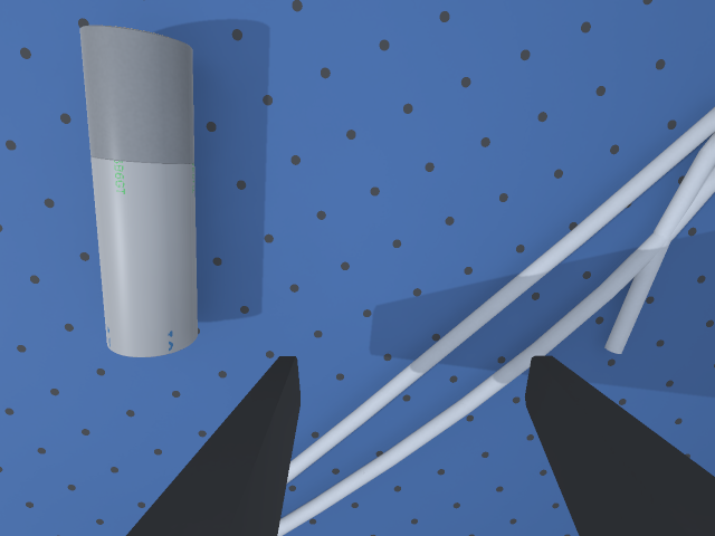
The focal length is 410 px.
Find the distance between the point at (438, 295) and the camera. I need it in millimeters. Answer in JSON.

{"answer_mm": 119}

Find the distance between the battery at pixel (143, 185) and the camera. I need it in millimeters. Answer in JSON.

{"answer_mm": 87}

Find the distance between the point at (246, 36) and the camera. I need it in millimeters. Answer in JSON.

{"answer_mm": 98}

